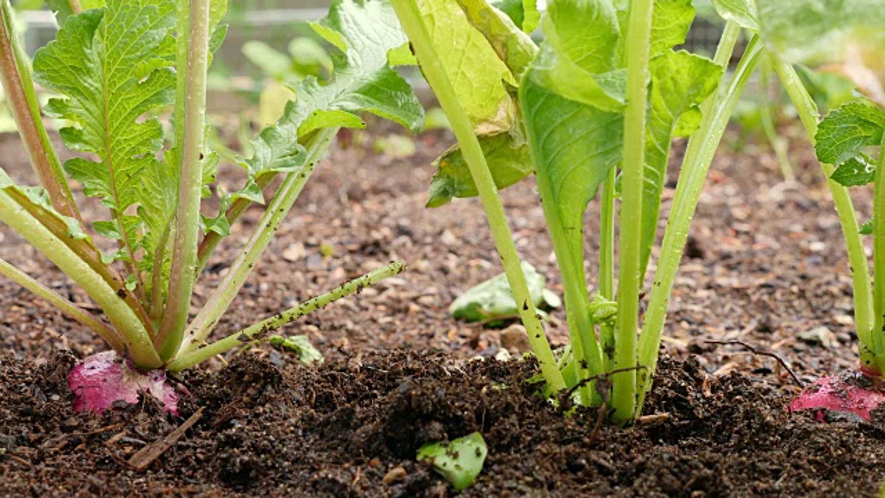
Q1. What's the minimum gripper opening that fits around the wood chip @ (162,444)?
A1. 0.3 centimeters

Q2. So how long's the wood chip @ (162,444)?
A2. 2.3 centimeters

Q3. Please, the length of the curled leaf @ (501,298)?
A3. 3.8 centimeters

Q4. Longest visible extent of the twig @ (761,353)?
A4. 3.0 centimeters

